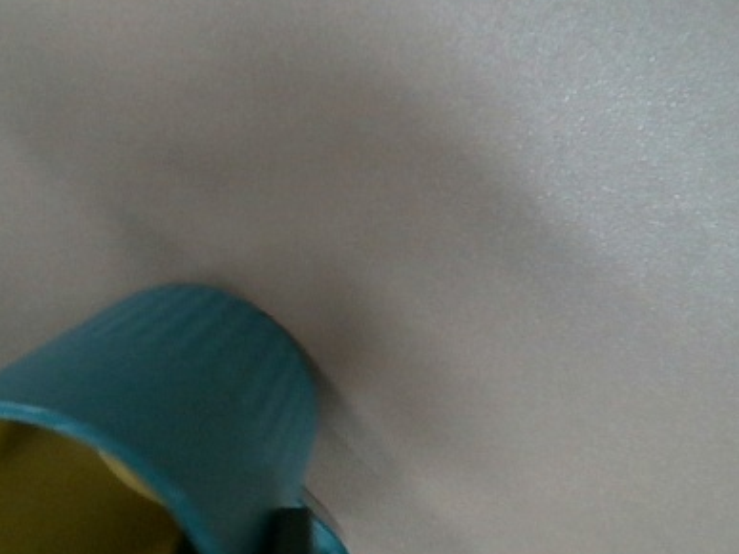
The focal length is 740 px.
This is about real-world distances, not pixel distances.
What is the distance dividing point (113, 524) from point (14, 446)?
0.036 metres

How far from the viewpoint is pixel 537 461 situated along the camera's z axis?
0.202 m

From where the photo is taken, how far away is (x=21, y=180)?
0.644 feet

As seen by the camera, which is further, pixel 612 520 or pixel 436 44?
pixel 612 520

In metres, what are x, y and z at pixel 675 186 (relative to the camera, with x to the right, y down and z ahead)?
(0.072, -0.022, 0.183)

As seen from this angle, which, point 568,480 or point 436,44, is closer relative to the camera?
point 436,44

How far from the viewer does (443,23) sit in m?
0.179

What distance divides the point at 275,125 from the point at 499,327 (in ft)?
0.253

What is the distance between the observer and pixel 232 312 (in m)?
0.185

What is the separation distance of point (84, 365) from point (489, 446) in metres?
0.113

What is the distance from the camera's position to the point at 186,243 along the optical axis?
0.196 m

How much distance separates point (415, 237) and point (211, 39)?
0.237 feet

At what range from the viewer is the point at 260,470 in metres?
0.143

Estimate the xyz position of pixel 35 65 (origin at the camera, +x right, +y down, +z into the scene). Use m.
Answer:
(-0.089, -0.056, 0.189)

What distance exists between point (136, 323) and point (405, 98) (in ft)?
0.277

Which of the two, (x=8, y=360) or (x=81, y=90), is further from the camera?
(x=8, y=360)

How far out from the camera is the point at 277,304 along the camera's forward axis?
198 millimetres

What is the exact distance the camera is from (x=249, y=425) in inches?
5.82

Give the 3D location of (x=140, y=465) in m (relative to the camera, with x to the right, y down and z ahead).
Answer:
(-0.037, 0.030, 0.116)

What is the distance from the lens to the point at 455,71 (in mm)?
181

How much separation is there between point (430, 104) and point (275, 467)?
94mm
